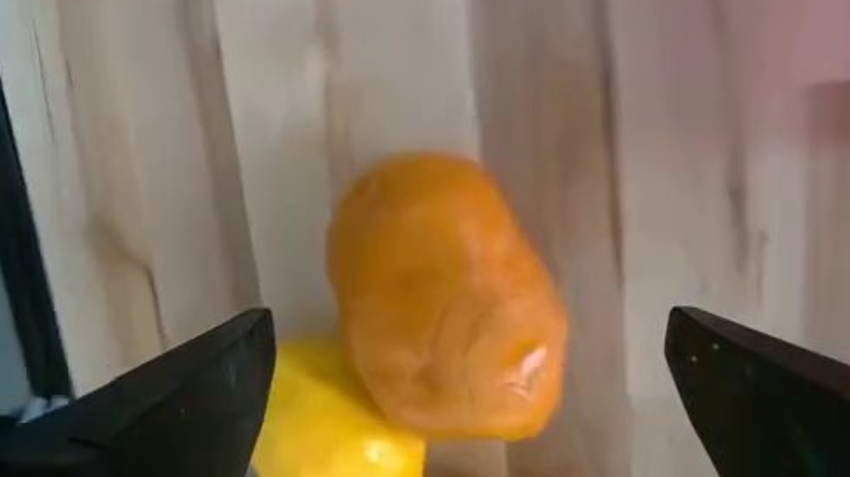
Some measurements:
[request] Please say whether the bumpy yellow lemon at <338, 462> lies to the right of the robot's hand.
[reply] no
[request] Teleop check: in the wrist view, should I jog up or down to line up with the bumpy yellow lemon at <338, 462>, and how far?
[reply] Around 6.7 centimetres down, I think.
